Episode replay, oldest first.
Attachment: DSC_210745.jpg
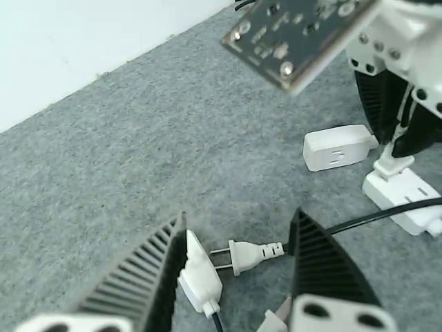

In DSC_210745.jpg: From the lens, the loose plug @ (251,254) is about 22.2 centimetres away.
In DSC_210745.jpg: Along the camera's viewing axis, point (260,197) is 25.8 centimetres out.
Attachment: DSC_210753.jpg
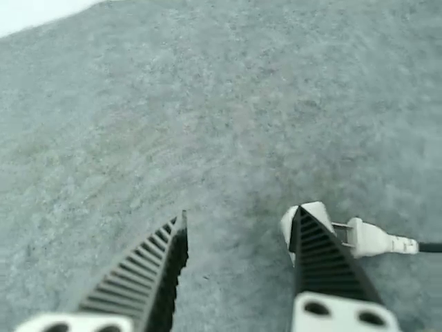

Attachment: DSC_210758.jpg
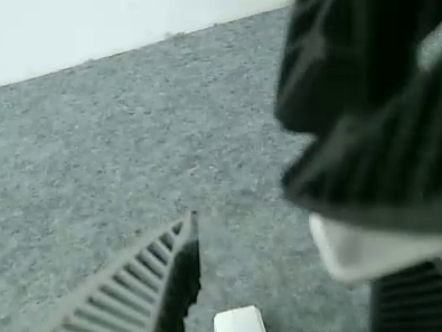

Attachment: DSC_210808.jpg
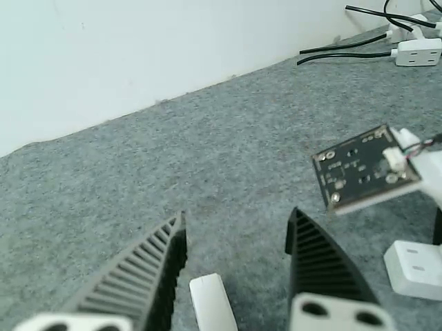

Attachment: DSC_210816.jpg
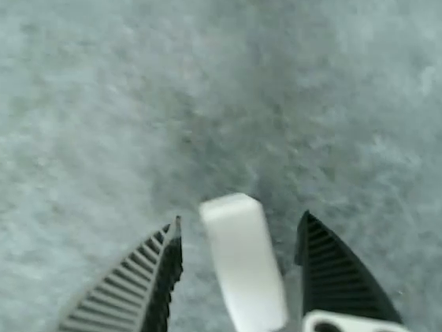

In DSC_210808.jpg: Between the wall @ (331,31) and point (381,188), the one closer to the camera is point (381,188).
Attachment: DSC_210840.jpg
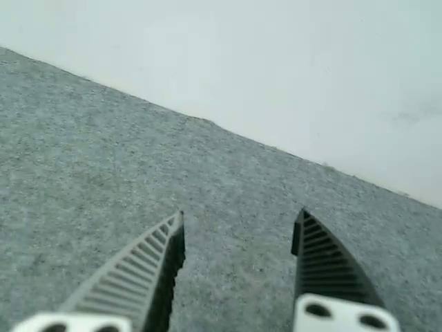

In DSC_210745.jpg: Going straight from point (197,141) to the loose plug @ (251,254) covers 13.7 centimetres.
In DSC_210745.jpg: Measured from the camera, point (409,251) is 20.7 centimetres away.
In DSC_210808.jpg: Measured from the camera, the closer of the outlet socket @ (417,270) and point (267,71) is the outlet socket @ (417,270).
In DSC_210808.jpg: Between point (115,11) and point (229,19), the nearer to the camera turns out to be point (115,11).
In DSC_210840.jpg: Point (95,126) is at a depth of 37.4 centimetres.
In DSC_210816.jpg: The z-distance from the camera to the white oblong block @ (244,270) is 12.8 centimetres.
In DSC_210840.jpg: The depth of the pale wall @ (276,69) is 39.4 centimetres.
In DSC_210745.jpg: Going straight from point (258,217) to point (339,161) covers 8.0 centimetres.
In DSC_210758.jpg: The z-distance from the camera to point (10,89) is 44.7 centimetres.
